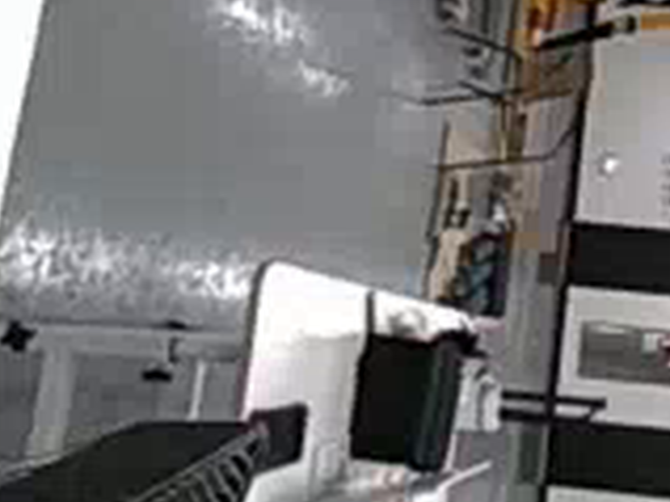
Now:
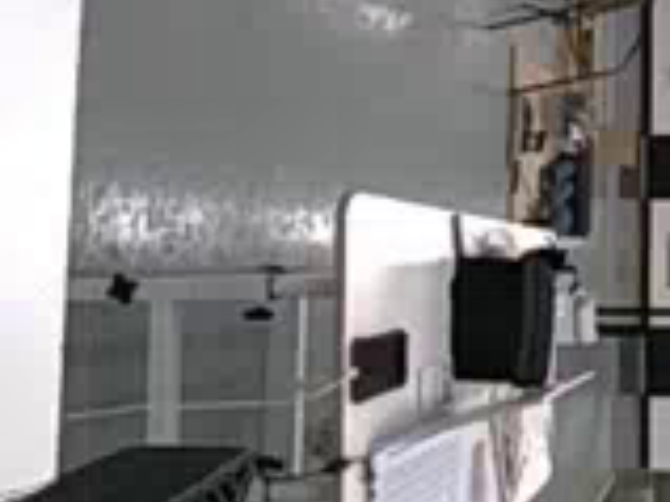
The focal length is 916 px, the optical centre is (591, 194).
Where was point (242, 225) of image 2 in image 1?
[150, 277]
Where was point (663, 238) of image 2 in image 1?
[577, 326]
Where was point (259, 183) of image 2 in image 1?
[173, 235]
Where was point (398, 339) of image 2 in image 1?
[297, 413]
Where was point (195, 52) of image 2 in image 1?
[125, 100]
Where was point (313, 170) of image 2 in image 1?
[230, 226]
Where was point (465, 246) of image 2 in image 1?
[377, 324]
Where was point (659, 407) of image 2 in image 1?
[556, 498]
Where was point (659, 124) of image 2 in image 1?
[583, 212]
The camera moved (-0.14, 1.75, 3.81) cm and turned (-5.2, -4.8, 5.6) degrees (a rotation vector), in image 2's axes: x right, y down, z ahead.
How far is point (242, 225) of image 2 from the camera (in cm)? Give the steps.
Match in image 1: (150, 277)
Lens distortion: small
Without the rotation = (150, 277) rotated by (5.2, 4.8, -5.6) degrees = (249, 229)
Shift in x = 249 − 242 = 7 px, too small to triangulate
Depth by eye ≈ 219.9 cm
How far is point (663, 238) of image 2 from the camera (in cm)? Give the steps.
Match in image 1: (577, 326)
Lens distortion: small
Without the rotation = (577, 326) rotated by (5.2, 4.8, -5.6) degrees = (662, 239)
Shift in x = 662 − 663 = -1 px, too small to triangulate
Depth by eye ≈ 985.0 cm
